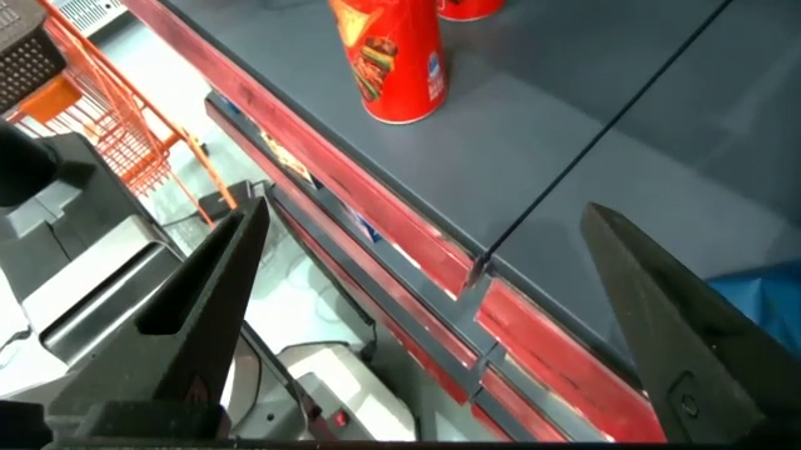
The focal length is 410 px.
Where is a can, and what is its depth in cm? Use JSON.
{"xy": [388, 29], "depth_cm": 22.8}
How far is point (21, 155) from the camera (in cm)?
44.7
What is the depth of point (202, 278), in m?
0.091
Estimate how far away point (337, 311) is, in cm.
129.0
